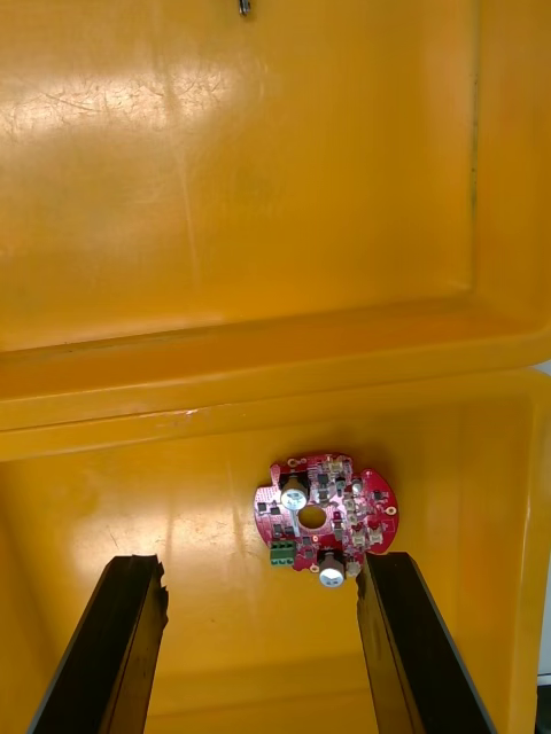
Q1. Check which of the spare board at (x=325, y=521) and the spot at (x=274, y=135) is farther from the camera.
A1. The spare board at (x=325, y=521)

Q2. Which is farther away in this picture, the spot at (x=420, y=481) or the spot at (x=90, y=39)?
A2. The spot at (x=420, y=481)

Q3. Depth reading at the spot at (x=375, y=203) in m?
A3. Around 0.238 m

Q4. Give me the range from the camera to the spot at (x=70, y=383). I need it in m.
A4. Around 0.209 m

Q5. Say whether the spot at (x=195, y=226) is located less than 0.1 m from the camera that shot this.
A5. No

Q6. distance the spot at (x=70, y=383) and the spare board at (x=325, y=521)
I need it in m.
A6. Around 0.179 m

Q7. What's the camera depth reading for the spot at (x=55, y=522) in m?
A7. Around 0.293 m

